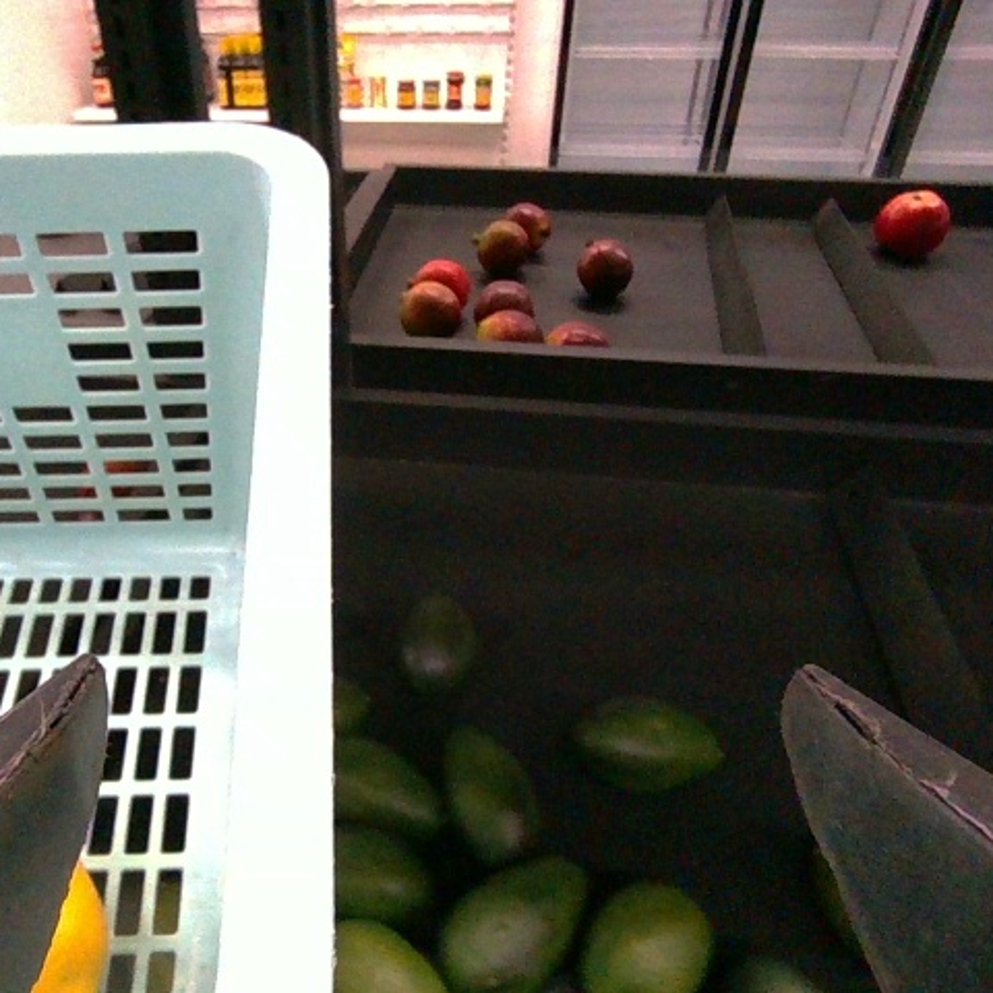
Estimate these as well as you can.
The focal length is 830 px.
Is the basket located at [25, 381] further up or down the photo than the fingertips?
In the photo, the basket located at [25, 381] appears further up.
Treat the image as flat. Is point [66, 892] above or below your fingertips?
Point [66, 892] appears below the fingertips in the image.
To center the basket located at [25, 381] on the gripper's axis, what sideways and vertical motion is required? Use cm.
The gripper should go 13.9 centimetres left and 4.2 centimetres down.
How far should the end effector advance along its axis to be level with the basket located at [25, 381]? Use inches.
The basket located at [25, 381] is 8.3 inches ahead.
